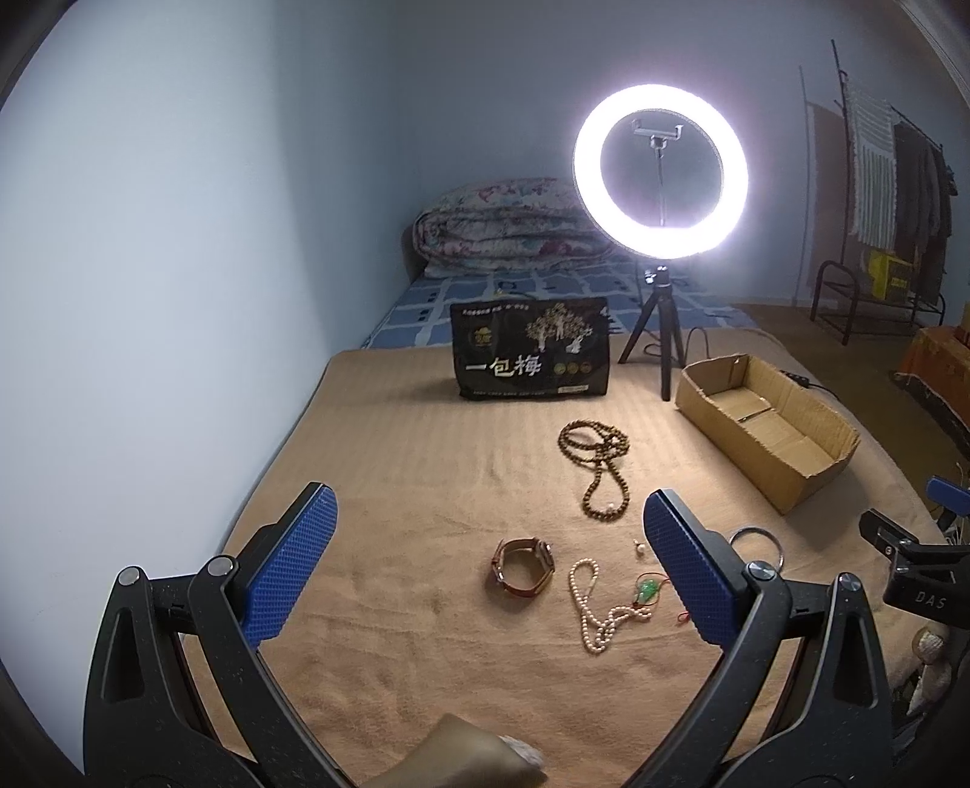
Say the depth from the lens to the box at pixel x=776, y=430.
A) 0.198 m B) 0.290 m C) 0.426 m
C
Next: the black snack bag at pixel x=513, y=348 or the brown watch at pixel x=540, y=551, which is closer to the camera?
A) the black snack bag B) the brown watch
B
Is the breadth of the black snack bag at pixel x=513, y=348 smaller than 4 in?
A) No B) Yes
A
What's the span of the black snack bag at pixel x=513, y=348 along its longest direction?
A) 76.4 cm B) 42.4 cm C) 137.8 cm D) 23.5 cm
D
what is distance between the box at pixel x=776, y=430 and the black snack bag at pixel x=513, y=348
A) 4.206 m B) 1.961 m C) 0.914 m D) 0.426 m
D
